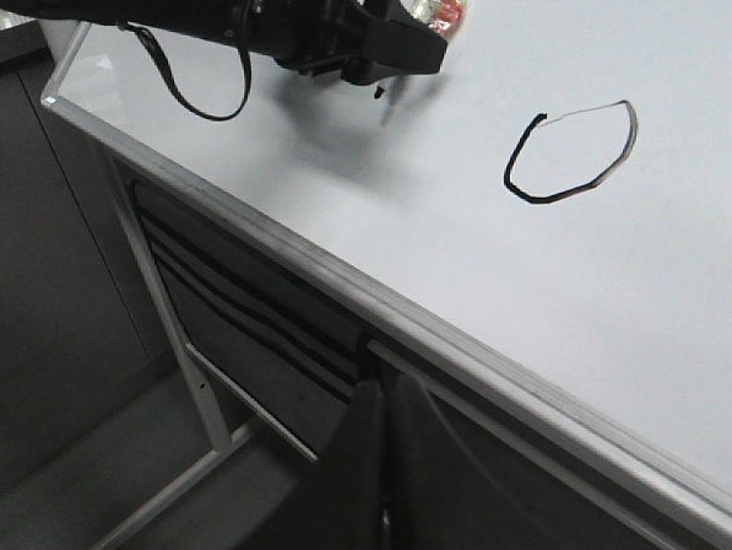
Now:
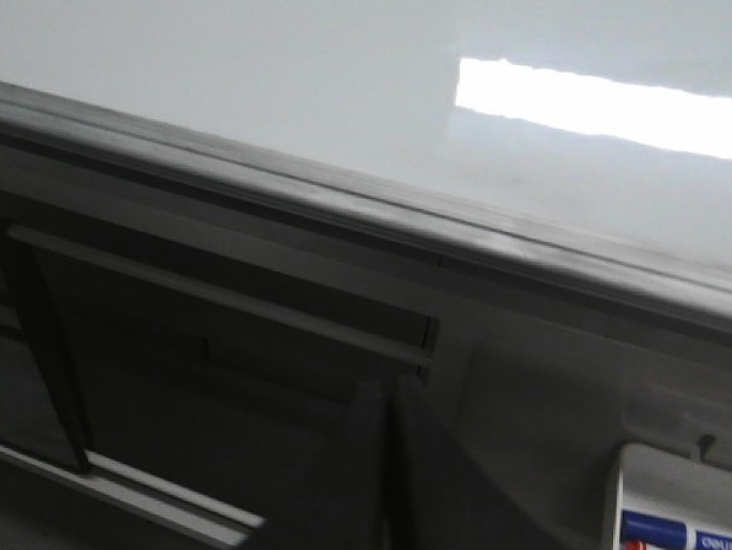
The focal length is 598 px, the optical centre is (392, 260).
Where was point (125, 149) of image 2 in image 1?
[488, 384]
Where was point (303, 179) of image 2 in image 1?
[631, 455]
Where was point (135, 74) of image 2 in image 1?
[500, 318]
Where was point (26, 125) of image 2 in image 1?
[417, 343]
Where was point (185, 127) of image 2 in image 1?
[535, 374]
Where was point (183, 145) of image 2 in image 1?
[532, 392]
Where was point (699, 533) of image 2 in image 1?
out of view
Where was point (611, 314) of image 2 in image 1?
out of view
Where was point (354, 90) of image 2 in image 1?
[689, 383]
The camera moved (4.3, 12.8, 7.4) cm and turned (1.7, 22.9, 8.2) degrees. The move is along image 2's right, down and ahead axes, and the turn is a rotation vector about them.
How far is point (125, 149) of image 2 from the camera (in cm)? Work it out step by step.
Same point in image 1: (488, 384)
Lens distortion: small
Corrected for the turn = (488, 384) rotated by (-1.7, -22.9, -8.2) degrees = (265, 406)
Disparity in y = 406 - 149 = 257 px
Pixels from centre = 406 - 260 = 146 px
Depth = (focal length * move down - pixels from centre * move ahead) / disparity = (598 * 12.8 - 146 * 7.4) / 257 = (7654.4 - 1080.4) / 257 = 6574 / 257 = 25.6 cm
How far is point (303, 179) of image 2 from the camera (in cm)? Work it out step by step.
Same point in image 1: (631, 455)
Lens distortion: small
Corrected for the turn = (631, 455) rotated by (-1.7, -22.9, -8.2) degrees = (406, 441)
Disparity in y = 441 - 179 = 262 px
Pixels from centre = 441 - 260 = 181 px
Depth = (focal length * move down - pixels from centre * move ahead) / disparity = (598 * 12.8 - 181 * 7.4) / 262 = (7654.4 - 1339.4) / 262 = 6315 / 262 = 24.1 cm
